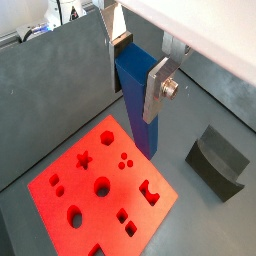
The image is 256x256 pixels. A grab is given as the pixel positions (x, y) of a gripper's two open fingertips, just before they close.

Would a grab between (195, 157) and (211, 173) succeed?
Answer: No

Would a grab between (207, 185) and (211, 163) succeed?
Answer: Yes

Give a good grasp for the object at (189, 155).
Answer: [[194, 172], [211, 159]]

